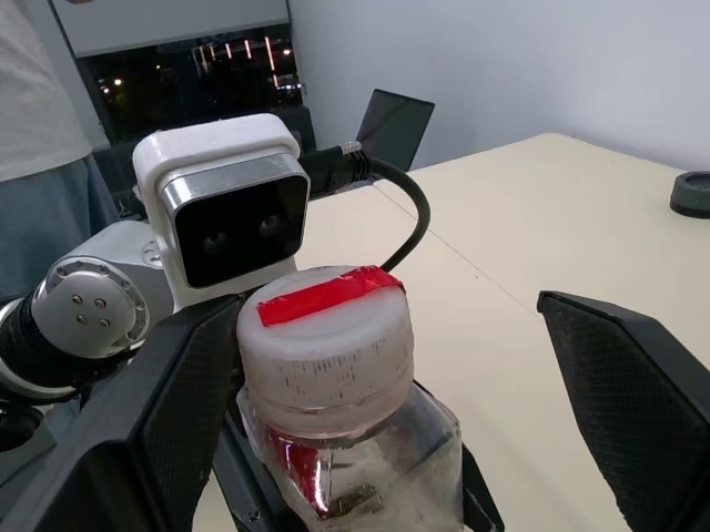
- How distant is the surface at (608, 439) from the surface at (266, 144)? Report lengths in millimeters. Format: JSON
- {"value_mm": 108}
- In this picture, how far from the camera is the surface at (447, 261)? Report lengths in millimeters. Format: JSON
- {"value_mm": 487}
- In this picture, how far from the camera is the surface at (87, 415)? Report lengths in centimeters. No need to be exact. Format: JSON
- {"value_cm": 6}
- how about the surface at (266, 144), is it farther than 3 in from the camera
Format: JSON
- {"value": true}
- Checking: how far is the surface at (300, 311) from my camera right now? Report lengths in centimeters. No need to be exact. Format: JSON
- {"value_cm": 9}
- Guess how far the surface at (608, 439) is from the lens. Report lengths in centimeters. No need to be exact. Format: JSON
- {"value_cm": 8}
